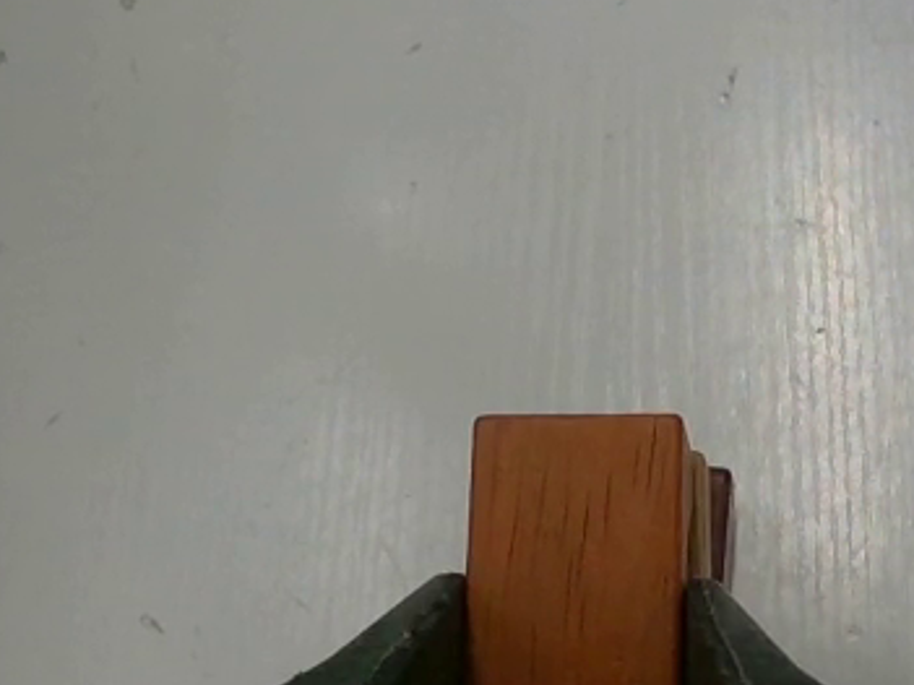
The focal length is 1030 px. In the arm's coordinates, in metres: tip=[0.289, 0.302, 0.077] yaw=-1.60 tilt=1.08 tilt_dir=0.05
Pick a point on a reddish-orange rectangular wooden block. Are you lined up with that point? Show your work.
Reddish-orange rectangular wooden block: pixel (579, 498)
Going straight down, the gripper lands at: (571, 603)
Gap right in the image ≈ 0.003 m
Gap up in the image ≈ 0.013 m
Image right, in the arm's axes = (cos(yaw), sin(yaw)) = (cos(-1.60), sin(-1.60)) = (-0.029, -1.000)
Image up, in the arm's axes = (-sin(yaw), cos(yaw)) = (1.000, -0.029)
Move = gap right · image right + gap up · image up = 0.003 · (-0.029, -1.000) + 0.013 · (1.000, -0.029) = (0.013, -0.003) m
New position = tip + move = (0.289, 0.302) + (0.013, -0.003) = (0.302, 0.299) m
Distance to move = √(0.013² + (-0.003)²) = 0.013 m
Lined up (within 0.02 m)? 0.013 < 0.02, so yes
